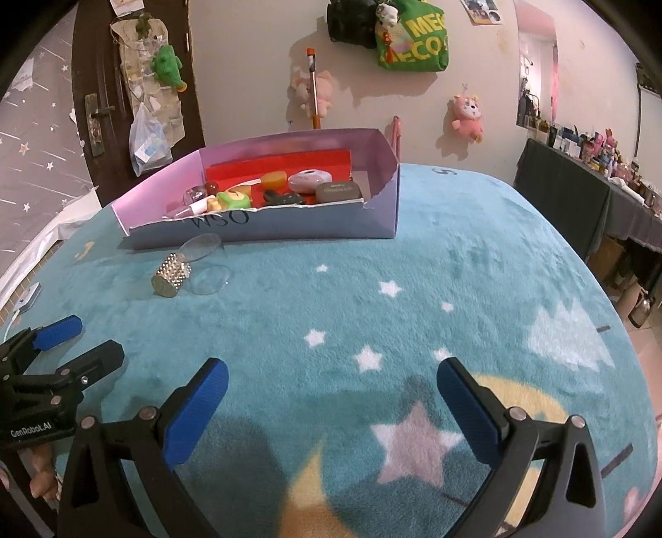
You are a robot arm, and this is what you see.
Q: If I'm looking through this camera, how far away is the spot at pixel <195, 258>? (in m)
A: 0.163
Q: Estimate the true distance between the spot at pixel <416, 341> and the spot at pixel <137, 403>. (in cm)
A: 17.7
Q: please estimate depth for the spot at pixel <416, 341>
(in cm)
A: 13.8
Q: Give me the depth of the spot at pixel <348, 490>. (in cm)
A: 8.3
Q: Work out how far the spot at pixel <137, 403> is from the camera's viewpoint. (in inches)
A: 4.4
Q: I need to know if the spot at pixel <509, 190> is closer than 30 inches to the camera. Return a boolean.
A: true
